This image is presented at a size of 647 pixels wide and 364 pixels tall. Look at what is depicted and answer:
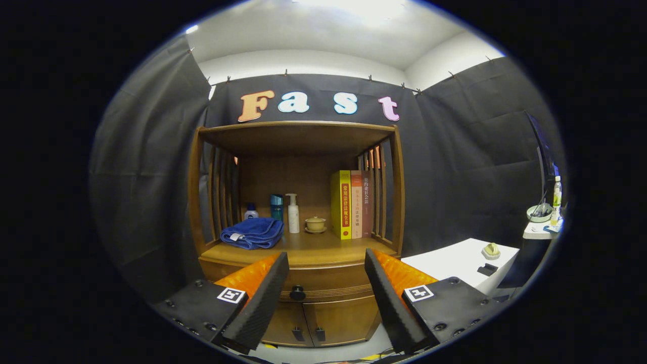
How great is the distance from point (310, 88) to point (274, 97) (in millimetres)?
375

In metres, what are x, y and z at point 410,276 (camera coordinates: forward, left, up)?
(0.088, -0.056, -0.069)

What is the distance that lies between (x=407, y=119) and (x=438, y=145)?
1.489 feet

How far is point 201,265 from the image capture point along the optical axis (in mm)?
327

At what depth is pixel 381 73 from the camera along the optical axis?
158.9cm

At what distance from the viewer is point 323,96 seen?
4.471 feet

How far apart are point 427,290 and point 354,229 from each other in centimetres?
56.0

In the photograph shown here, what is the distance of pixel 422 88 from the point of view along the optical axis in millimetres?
1492

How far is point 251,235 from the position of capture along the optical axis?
0.479 meters

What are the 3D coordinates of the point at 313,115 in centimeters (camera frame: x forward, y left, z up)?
(133.3, 13.0, 74.8)

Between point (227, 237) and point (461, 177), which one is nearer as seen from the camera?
point (227, 237)

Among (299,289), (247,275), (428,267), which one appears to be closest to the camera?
(247,275)

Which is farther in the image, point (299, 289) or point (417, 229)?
point (417, 229)

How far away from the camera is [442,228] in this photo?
4.125 ft

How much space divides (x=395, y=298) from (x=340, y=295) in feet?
1.339

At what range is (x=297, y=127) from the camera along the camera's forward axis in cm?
43.3

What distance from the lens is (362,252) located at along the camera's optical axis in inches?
18.06

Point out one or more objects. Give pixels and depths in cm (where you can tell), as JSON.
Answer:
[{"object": "monitor", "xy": [543, 151]}, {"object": "small dark bottle", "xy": [251, 211], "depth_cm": 69.9}, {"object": "wooden cabinet", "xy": [303, 255], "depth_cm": 44.4}, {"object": "folded blue towel", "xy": [252, 232], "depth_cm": 48.8}, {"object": "white table", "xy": [462, 260]}, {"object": "small lidded cup", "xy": [315, 224], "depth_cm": 68.6}]
